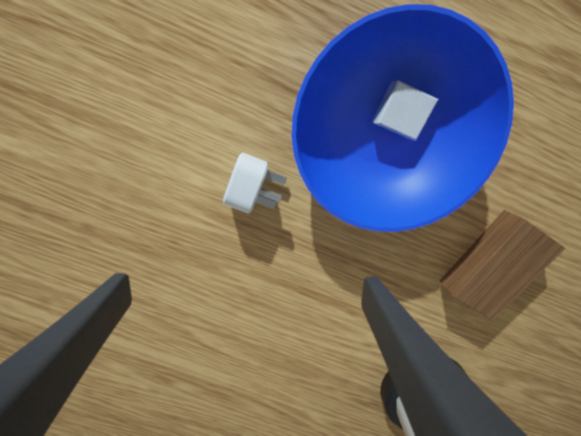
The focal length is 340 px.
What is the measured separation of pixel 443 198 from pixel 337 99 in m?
0.11

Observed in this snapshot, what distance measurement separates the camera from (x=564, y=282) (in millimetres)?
330

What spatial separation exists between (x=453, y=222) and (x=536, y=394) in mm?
228

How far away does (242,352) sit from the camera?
340 millimetres

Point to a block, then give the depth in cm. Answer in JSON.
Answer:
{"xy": [404, 110], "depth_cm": 24.9}

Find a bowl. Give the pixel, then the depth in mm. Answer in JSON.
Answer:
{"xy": [383, 160], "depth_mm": 279}

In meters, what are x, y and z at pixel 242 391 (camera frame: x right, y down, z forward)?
(-0.051, 0.185, 0.357)

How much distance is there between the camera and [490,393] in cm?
37.1

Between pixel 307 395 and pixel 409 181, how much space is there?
9.74 inches

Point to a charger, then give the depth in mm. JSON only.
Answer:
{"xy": [251, 184], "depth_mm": 248}

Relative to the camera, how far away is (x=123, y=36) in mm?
242

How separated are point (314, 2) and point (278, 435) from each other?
0.42m

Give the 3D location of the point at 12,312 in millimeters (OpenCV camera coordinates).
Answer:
(-271, 93, 312)

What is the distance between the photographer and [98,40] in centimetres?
24.1

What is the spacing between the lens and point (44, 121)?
257 millimetres

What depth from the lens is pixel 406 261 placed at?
31.4cm

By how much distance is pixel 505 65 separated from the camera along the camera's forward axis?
0.22 meters
